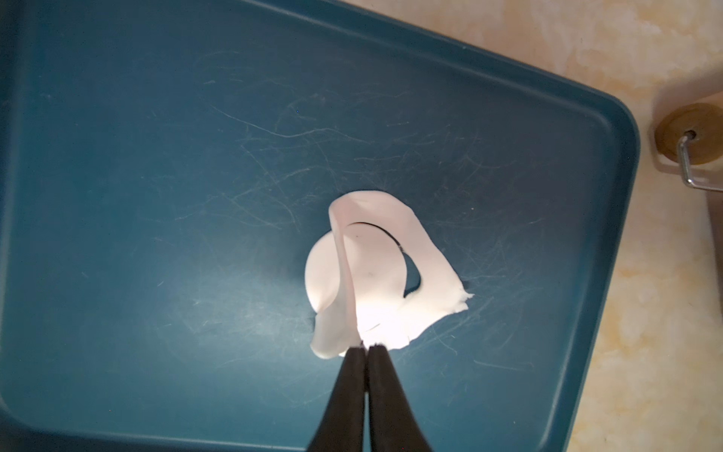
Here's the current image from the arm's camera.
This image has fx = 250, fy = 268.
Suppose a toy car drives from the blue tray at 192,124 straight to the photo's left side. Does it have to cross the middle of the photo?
no

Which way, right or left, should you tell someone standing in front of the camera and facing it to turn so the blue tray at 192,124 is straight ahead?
right

